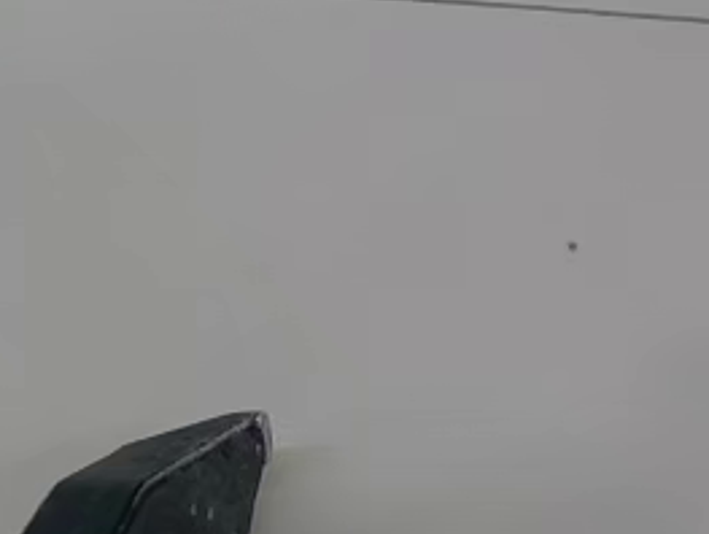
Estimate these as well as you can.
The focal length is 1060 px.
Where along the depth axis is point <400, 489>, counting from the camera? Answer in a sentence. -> The estimated depth of point <400, 489> from the camera is 11.2 cm.
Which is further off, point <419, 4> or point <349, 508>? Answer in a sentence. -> In this photo, of point <419, 4> and point <349, 508>, the more distant one is point <419, 4>.
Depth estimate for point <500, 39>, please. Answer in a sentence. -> From the lens, point <500, 39> is about 19.5 cm away.
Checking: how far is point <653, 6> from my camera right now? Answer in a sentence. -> Point <653, 6> is at a depth of 22.0 cm.
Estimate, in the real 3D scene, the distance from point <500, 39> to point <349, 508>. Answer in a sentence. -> Point <500, 39> and point <349, 508> sit about 11.2 cm from each other.
